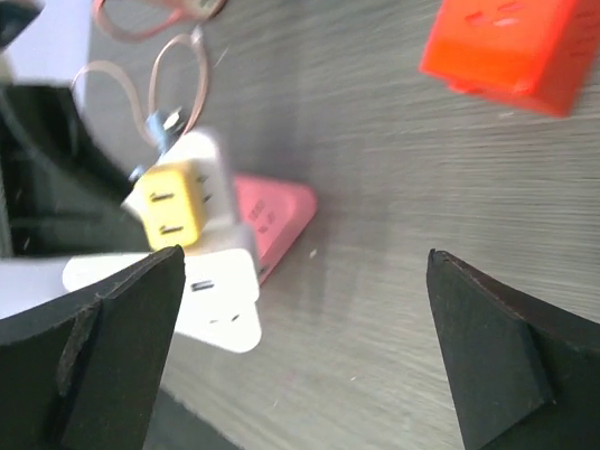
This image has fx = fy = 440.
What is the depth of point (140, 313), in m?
0.111
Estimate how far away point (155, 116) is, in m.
0.487
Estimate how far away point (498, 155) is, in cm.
24.9
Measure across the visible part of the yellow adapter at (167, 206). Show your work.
Actual span ≈ 3.4 cm
Endpoints: (144, 211), (203, 200)
Span in the image = √((203 − 144)² + (211 − 200)²) = 60 px
